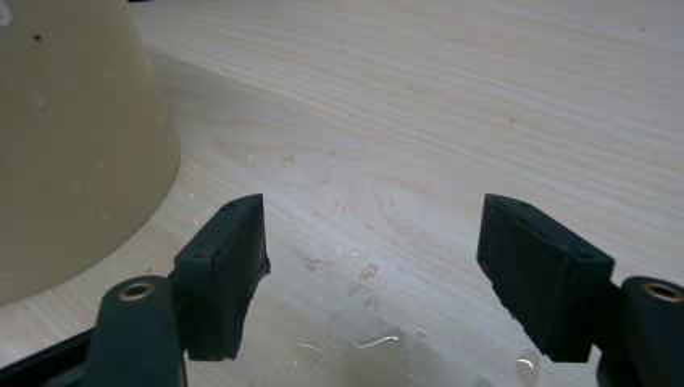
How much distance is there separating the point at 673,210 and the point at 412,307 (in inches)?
5.32

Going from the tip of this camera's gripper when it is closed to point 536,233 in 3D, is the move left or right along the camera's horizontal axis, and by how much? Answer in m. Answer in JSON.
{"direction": "right", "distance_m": 0.034}

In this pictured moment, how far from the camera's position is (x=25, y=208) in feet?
0.369

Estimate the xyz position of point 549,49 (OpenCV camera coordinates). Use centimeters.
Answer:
(15.0, -10.4, 25.1)

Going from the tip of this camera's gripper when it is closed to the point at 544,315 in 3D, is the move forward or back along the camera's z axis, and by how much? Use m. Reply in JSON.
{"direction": "back", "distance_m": 0.039}

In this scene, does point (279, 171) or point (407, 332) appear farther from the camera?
point (279, 171)

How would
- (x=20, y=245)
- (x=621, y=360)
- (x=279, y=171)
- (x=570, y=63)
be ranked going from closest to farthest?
(x=621, y=360)
(x=20, y=245)
(x=279, y=171)
(x=570, y=63)

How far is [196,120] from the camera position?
20.2cm

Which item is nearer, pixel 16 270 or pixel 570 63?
pixel 16 270

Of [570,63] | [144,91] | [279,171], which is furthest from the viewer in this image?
[570,63]

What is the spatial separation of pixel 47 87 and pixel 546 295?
0.467 ft

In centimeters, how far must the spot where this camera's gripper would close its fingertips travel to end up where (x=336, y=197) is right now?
5.5

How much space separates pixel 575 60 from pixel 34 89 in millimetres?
295

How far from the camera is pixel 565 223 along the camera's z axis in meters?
0.157

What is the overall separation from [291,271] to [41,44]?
0.107 metres

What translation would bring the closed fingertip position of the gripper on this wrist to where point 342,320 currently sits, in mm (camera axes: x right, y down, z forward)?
(-8, 41, 18)

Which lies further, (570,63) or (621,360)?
(570,63)

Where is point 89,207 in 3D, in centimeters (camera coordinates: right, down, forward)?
(-9.4, 0.5, 13.0)

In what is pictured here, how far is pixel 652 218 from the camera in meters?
0.159

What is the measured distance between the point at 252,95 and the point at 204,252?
16.7 centimetres

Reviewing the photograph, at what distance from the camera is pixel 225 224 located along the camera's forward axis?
0.080 meters

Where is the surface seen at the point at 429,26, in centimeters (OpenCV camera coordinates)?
(6.9, -13.0, 27.2)

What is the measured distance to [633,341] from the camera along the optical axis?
0.056 m

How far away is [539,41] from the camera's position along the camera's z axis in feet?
0.846

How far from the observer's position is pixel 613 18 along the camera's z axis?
28.1cm

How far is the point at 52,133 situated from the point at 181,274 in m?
0.081

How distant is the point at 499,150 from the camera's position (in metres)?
0.186
